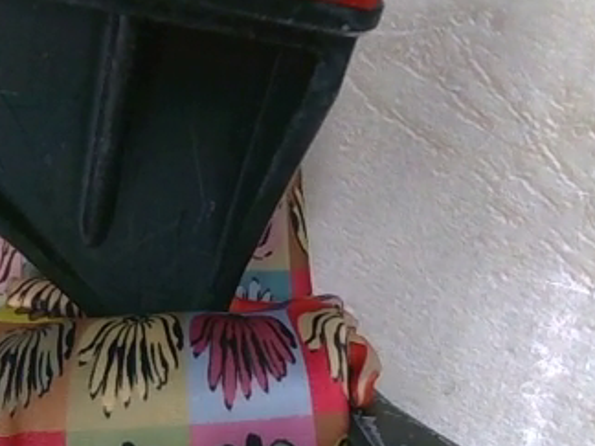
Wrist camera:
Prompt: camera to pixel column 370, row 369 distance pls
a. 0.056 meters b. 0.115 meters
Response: b.

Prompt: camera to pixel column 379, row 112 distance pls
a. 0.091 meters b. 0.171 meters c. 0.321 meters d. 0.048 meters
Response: b.

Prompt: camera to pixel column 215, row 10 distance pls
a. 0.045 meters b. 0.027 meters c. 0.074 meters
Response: c.

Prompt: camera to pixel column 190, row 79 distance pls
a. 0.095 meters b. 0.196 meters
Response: a.

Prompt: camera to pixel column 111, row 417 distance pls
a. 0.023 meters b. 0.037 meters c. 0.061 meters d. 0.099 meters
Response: d.

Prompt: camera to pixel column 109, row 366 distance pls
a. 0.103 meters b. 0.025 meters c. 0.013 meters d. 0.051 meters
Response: a.

